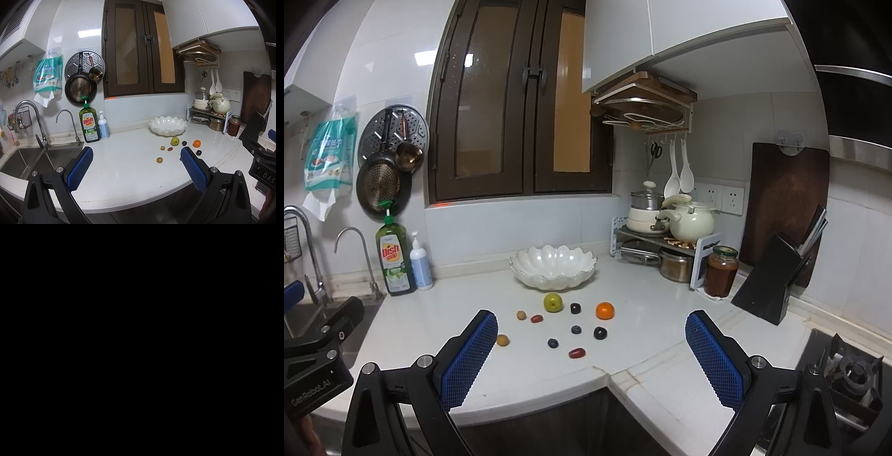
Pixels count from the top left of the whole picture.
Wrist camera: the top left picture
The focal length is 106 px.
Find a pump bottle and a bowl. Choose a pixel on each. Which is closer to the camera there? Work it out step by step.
Pump bottle: at (103, 125), depth ≈ 65.2 cm
Bowl: at (168, 125), depth ≈ 82.3 cm
Depths: 65.2 < 82.3
Closer to the camera: pump bottle
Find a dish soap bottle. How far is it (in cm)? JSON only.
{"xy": [89, 123], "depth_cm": 60.6}
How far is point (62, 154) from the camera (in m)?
0.53
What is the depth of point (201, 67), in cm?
75.8
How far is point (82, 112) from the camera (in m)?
0.59
